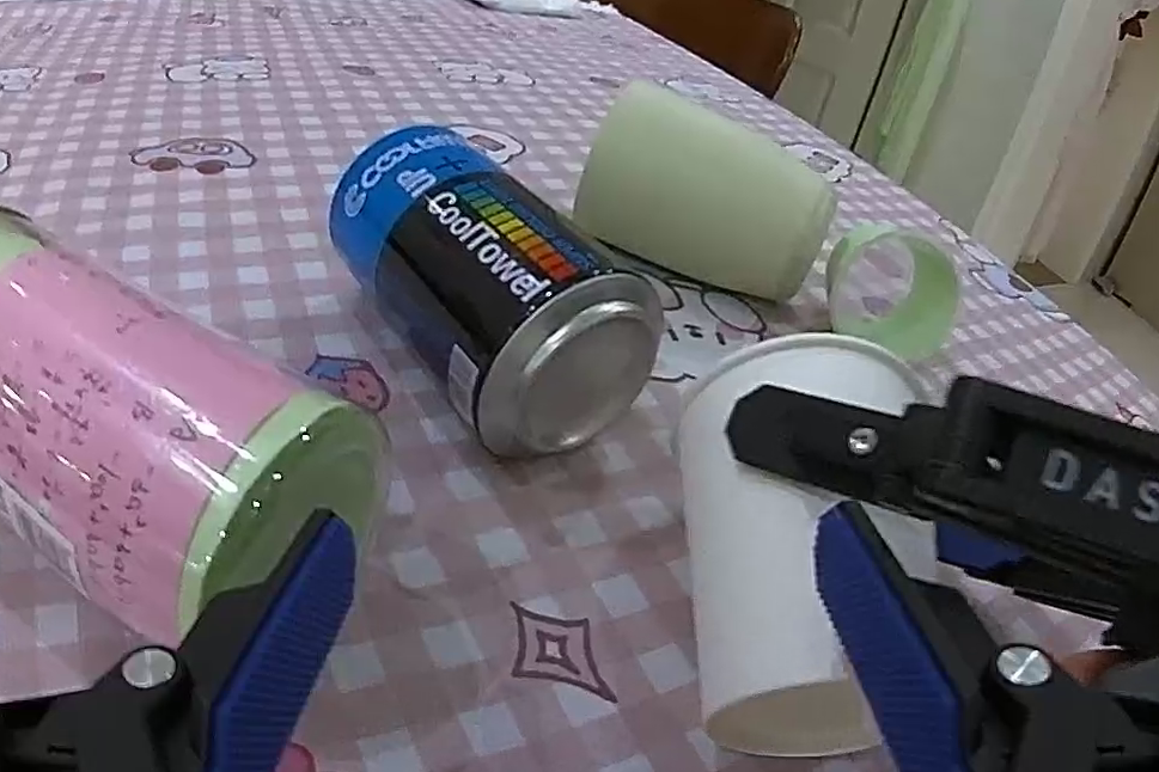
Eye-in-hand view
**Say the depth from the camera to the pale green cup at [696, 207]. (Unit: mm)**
303 mm

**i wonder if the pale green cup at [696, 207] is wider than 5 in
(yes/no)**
no

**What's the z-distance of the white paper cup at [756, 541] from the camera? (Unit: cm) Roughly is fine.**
15 cm

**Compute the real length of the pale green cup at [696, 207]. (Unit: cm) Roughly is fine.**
11 cm

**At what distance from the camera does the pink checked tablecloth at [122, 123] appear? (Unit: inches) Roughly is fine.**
14 in

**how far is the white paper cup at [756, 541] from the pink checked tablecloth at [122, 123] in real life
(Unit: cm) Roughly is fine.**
40 cm

